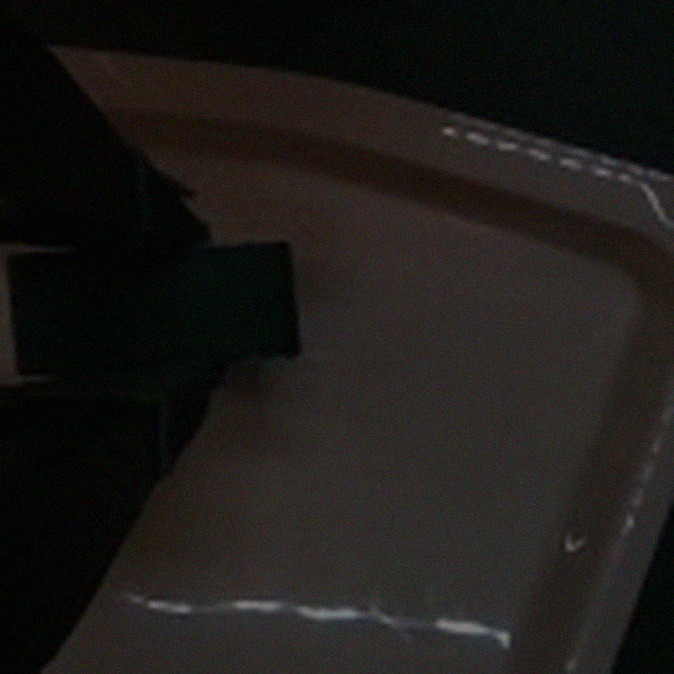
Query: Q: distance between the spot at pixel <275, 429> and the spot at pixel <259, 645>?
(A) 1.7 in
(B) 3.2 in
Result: (A) 1.7 in
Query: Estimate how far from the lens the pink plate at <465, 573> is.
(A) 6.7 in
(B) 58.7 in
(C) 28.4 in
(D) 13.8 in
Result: (A) 6.7 in
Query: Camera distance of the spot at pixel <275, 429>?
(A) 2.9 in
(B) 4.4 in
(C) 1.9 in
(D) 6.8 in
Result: (D) 6.8 in
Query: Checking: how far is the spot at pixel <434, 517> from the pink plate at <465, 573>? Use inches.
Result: 0.5 in
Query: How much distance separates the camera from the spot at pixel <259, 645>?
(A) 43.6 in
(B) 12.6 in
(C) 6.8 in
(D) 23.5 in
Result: (C) 6.8 in
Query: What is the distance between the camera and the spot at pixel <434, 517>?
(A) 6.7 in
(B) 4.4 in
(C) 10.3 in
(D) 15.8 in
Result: (A) 6.7 in
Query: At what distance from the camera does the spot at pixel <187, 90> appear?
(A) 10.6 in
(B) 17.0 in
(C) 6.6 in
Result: (C) 6.6 in
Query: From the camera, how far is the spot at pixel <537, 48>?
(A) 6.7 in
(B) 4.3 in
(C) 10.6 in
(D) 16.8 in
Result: (A) 6.7 in
